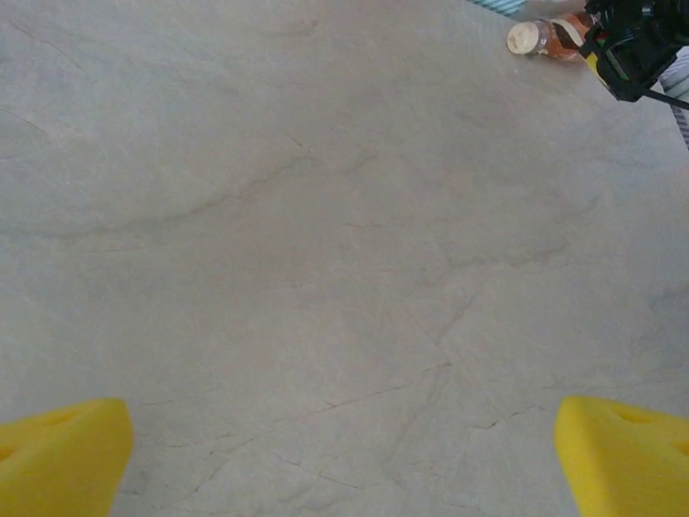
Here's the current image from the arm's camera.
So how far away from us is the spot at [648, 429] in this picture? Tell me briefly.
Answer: In camera coordinates, the spot at [648, 429] has a depth of 0.073 m.
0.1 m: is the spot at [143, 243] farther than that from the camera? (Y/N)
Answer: Y
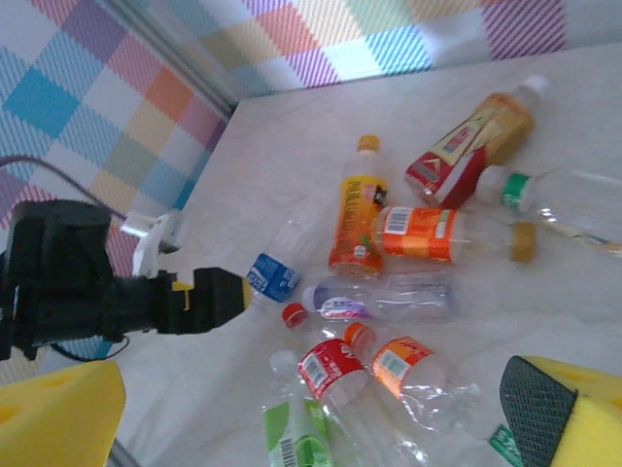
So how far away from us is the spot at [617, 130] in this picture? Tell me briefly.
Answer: In camera coordinates, the spot at [617, 130] has a depth of 0.397 m.
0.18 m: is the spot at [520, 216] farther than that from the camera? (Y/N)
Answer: Y
